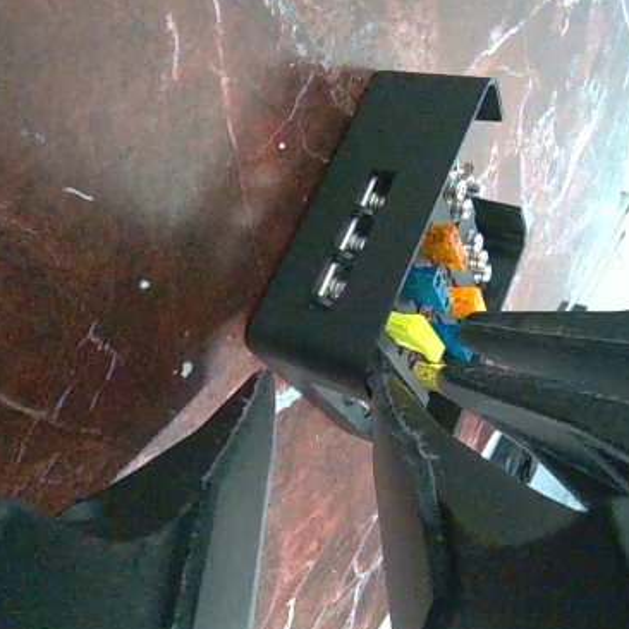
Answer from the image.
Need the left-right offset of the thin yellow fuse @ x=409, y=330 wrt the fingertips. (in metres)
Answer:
I'd say 0.026m to the right.
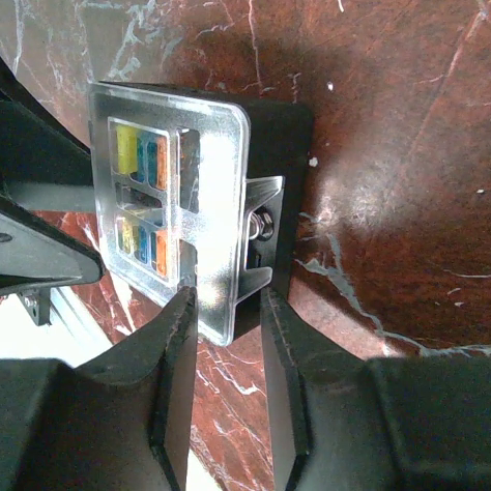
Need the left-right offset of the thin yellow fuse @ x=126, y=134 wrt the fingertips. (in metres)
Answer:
I'd say 0.035m to the left.
